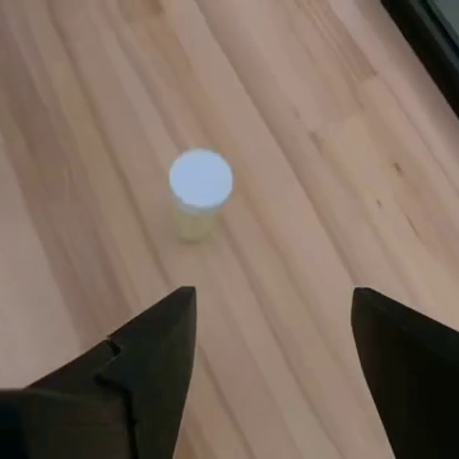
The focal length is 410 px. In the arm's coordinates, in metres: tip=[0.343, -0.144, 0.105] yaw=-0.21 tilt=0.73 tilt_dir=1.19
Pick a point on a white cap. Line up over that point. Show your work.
White cap: pixel (199, 170)
Going straight down, the gripper lands at: (227, 344)
Error right in the image ≈ -0.021 m
Error up in the image ≈ 0.067 m
Image right, in the arm's axes = (cos(yaw), sin(yaw)) = (cos(-0.21), sin(-0.21)) = (0.978, -0.208)
Image up, in the arm's axes = (-sin(yaw), cos(yaw)) = (0.208, 0.978)
Move = error right × image right + error up × image up = -0.021 × (0.978, -0.208) + 0.067 × (0.208, 0.978) = (-0.007, 0.070) m
Goal = tip + move = (0.343, -0.144) + (-0.007, 0.070) = (0.336, -0.074) m
Distance to move = √((-0.007)² + 0.070²) = 0.070 m
Lined up already (within 0.02 m)? 0.070 ≥ 0.02, so no
